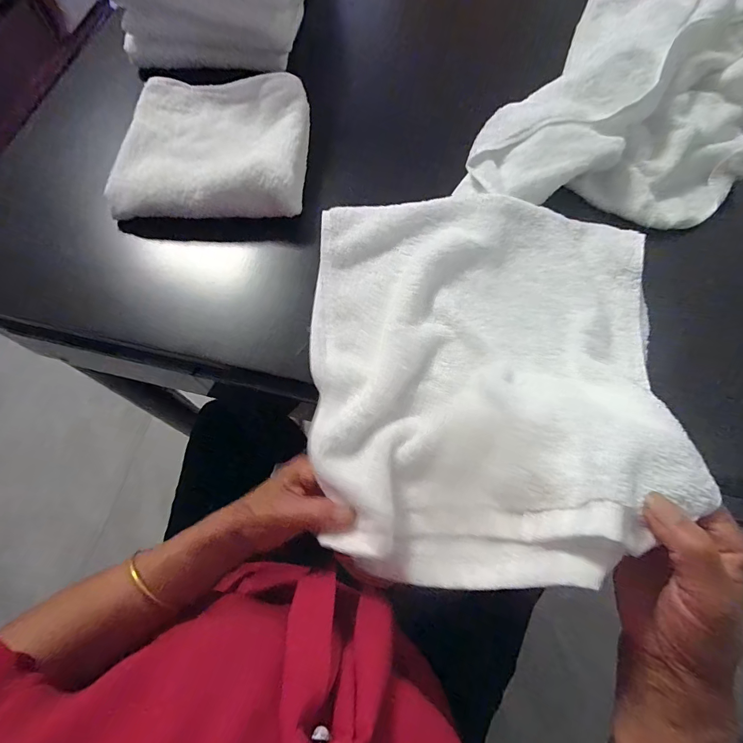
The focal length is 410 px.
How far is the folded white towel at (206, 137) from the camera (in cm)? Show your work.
Edges: (120, 147), (308, 145)
Physical size ≈ 19.9 cm
Size in the image = sqrt((308 - 120)^2 + (147 - 145)^2) = 188 px
Distance = focal length * physical size / size in the image = 410 * 19.9 / 188 = 43.4 cm
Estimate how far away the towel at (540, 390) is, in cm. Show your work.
Edges: (310, 458), (703, 461)
Physical size ≈ 30.6 cm
Size in the image = sqrt((703 - 310)^2 + (461 - 458)^2) = 393 px
Distance = focal length * physical size / size in the image = 410 * 30.6 / 393 = 31.9 cm
